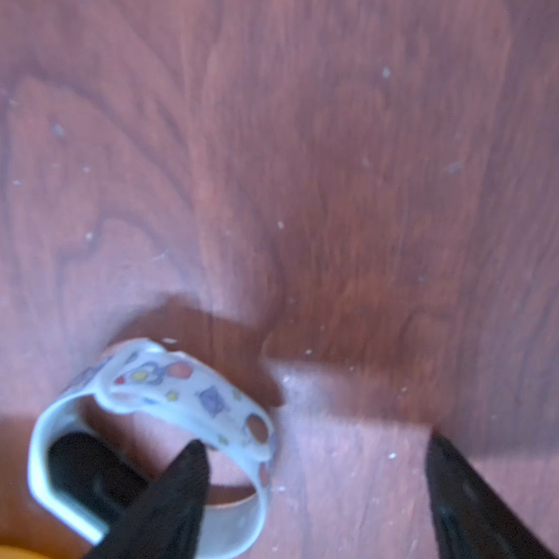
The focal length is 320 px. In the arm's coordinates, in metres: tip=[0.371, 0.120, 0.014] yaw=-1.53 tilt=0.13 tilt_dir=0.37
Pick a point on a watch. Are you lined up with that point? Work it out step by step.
Watch: at (194, 396)
Where the gripper would land: (322, 448)
Gap right in the picture ~ -0.031 m
Gap up in the picture ~ 0.027 m
Picture right, in the arm's axes = (cos(yaw), sin(yaw)) = (cos(-1.53), sin(-1.53)) = (0.041, -0.999)
Picture up, in the arm's axes = (-sin(yaw), cos(yaw)) = (0.999, 0.041)
Move = gap right * picture right + gap up * picture up = -0.031 * (0.041, -0.999) + 0.027 * (0.999, 0.041) = (0.026, 0.032) m
Goal = tip + move = (0.371, 0.120) + (0.026, 0.032) = (0.397, 0.152) m
Length of the move = sqrt(0.026**2 + 0.032**2) = 0.041 m
Lined up (within 0.02 m)? 0.041 >= 0.02, so no
